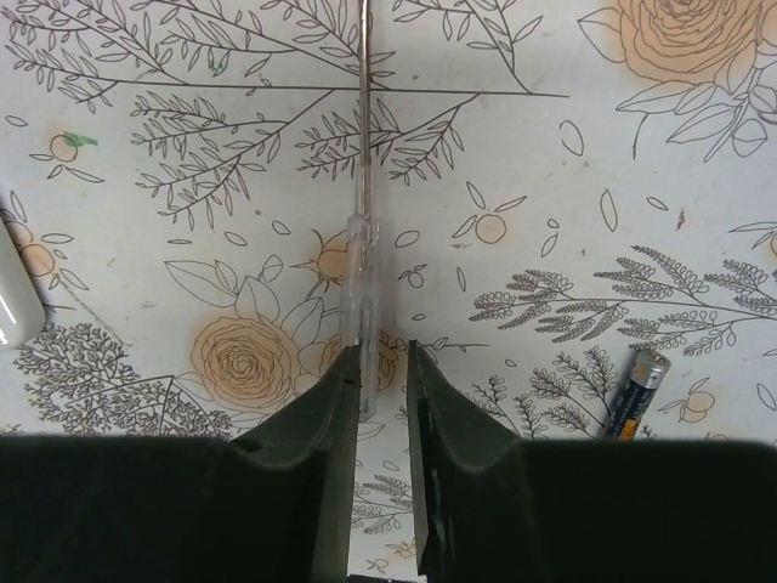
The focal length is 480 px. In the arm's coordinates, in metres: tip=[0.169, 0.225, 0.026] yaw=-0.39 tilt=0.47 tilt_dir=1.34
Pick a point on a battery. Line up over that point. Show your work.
Battery: pixel (651, 367)
Spot straight below the gripper: (388, 336)
Offset right in the picture ≈ 0.089 m
Offset up in the picture ≈ -0.008 m
Picture right, in the arm's axes = (cos(yaw), sin(yaw)) = (cos(-0.39), sin(-0.39)) = (0.925, -0.380)
Picture up, in the arm's axes = (-sin(yaw), cos(yaw)) = (0.380, 0.925)
Move = offset right · picture right + offset up · picture up = 0.089 · (0.925, -0.380) + (-0.008) · (0.380, 0.925) = (0.079, -0.041) m
Target = tip + move = (0.169, 0.225) + (0.079, -0.041) = (0.248, 0.184) m
Length of the move = √(0.079² + (-0.041)²) = 0.089 m
Lined up to begin with (within 0.02 m)? 0.089 ≥ 0.02, so no
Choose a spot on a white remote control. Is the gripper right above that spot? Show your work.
White remote control: pixel (22, 316)
Spot straight below the gripper: (388, 336)
Offset right in the picture ≈ -0.120 m
Offset up in the picture ≈ 0.009 m
Picture right, in the arm's axes = (cos(yaw), sin(yaw)) = (cos(-0.39), sin(-0.39)) = (0.925, -0.380)
Picture up, in the arm's axes = (-sin(yaw), cos(yaw)) = (0.380, 0.925)
Move = offset right · picture right + offset up · picture up = -0.120 · (0.925, -0.380) + 0.009 · (0.380, 0.925) = (-0.108, 0.054) m
Target = tip + move = (0.169, 0.225) + (-0.108, 0.054) = (0.061, 0.279) m
Length of the move = √((-0.108)² + 0.054²) = 0.121 m
Lined up (within 0.02 m)? 0.121 ≥ 0.02, so no
